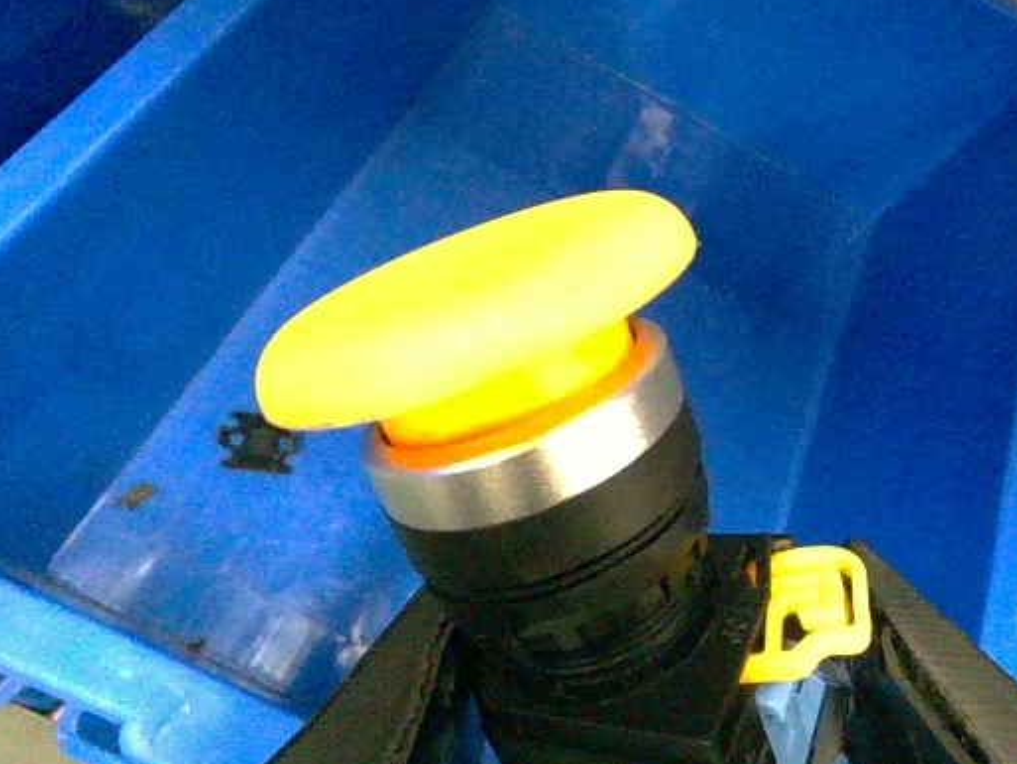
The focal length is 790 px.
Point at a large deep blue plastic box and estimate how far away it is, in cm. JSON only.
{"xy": [849, 290], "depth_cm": 53.4}
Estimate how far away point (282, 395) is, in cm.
6.6
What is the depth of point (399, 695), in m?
0.07
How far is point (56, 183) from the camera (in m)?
0.20
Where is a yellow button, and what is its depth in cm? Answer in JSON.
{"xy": [498, 320], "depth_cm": 6.4}
